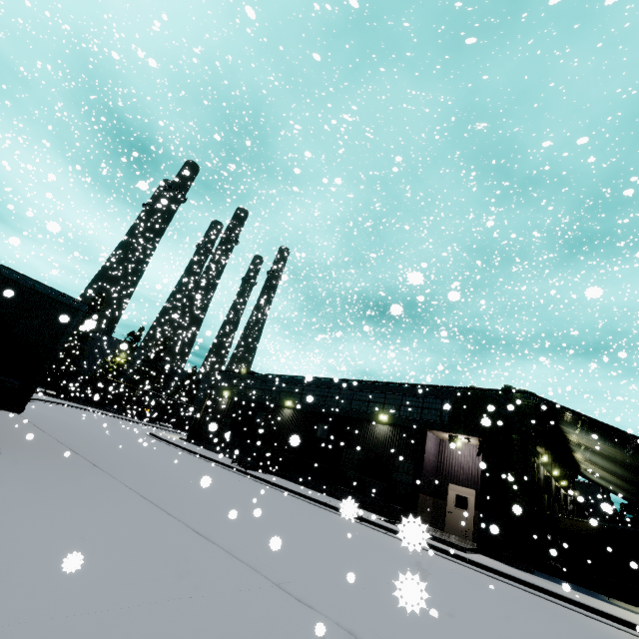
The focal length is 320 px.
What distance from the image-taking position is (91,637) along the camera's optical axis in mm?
2504

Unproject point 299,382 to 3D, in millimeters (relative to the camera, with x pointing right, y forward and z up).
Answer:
(-1760, 27469, -5451)

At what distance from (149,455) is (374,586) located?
45.9ft

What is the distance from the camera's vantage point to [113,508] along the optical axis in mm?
5691

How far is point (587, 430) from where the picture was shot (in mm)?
16203

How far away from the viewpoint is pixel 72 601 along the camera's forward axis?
286 centimetres

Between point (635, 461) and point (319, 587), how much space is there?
1935cm

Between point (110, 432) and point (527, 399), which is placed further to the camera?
point (110, 432)

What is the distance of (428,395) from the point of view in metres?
19.9

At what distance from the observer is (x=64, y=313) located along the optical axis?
7.95m

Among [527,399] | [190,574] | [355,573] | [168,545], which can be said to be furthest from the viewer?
[527,399]

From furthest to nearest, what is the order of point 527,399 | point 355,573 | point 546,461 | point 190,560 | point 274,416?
point 274,416 > point 546,461 > point 527,399 > point 355,573 > point 190,560

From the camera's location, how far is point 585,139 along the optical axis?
437 cm

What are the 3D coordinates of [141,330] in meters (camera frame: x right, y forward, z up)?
(-34.99, 62.72, -2.25)

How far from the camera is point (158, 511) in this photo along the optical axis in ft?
20.7

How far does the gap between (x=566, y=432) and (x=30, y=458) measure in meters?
24.6

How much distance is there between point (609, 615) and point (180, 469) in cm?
1644

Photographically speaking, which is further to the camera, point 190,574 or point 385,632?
point 385,632

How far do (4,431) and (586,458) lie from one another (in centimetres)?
3166

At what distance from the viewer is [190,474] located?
14.3m

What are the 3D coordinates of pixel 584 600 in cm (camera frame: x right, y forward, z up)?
(910, 1097, -965)

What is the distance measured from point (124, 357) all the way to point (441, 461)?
60.8 meters
